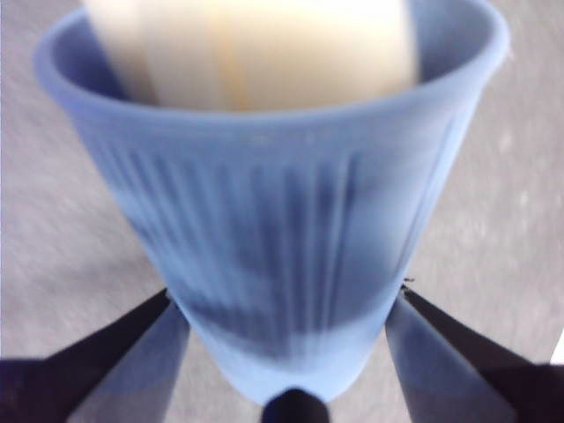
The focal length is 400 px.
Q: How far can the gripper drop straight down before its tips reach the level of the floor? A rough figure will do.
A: 0.09 m
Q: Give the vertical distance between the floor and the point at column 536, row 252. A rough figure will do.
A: 0.00 m
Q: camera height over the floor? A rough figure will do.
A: 0.18 m
